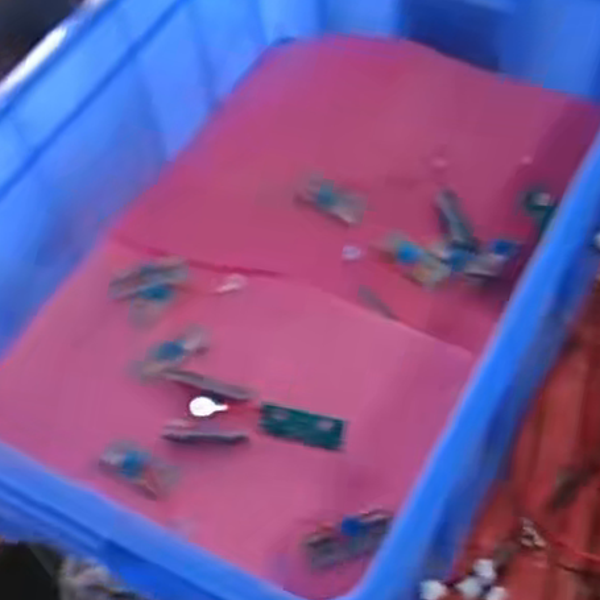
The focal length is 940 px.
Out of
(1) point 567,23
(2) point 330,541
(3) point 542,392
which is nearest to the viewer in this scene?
(2) point 330,541

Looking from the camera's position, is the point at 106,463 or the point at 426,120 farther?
the point at 426,120

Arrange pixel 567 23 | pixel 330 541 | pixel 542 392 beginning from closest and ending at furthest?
pixel 330 541 < pixel 542 392 < pixel 567 23

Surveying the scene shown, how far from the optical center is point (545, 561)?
0.66m

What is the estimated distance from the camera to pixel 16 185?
73.4 cm

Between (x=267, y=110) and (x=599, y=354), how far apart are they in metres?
0.37

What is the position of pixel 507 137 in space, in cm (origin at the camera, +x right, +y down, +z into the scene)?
(18.3, -14.2, 85.4)

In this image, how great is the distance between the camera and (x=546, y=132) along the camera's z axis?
84.6 cm

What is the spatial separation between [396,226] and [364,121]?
0.10 m

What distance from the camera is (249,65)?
1.00m

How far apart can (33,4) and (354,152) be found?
0.31 m

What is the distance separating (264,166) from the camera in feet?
2.90

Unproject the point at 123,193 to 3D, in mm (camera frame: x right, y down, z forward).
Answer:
(-160, -95, 866)

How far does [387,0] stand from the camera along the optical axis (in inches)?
35.93

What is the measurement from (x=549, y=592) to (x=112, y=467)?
0.33 m

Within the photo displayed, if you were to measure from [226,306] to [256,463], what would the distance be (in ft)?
0.49

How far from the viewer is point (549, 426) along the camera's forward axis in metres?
0.73

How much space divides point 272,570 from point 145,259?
0.32m

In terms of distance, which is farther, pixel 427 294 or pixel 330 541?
pixel 427 294

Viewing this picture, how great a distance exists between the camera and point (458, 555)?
64.8 cm

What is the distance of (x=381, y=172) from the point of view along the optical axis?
862mm

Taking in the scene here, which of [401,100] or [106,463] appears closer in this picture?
[106,463]

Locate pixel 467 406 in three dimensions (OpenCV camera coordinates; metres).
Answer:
(0.092, 0.059, 0.517)
